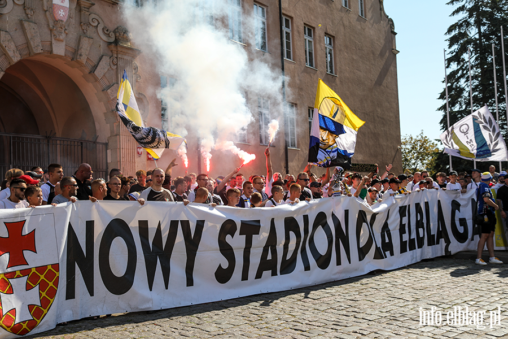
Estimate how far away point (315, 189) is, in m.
9.320
